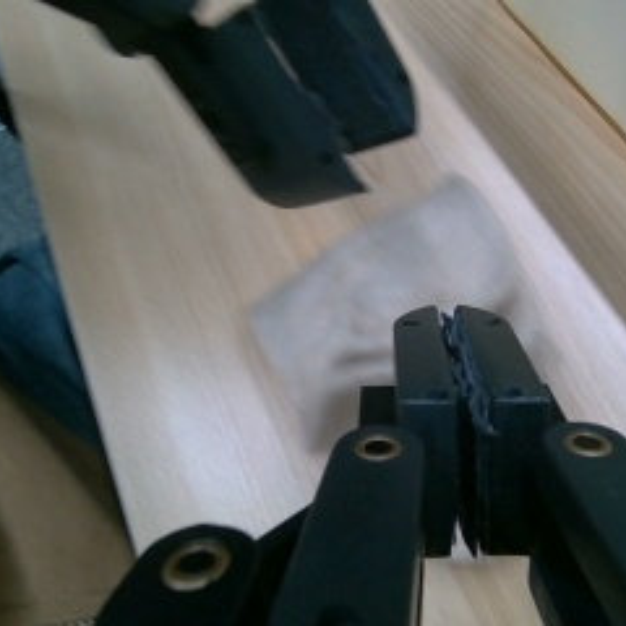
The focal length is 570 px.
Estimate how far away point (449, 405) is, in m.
0.062
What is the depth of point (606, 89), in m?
0.204
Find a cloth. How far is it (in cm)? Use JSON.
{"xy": [429, 256], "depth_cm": 19.6}
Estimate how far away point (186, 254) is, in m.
0.210
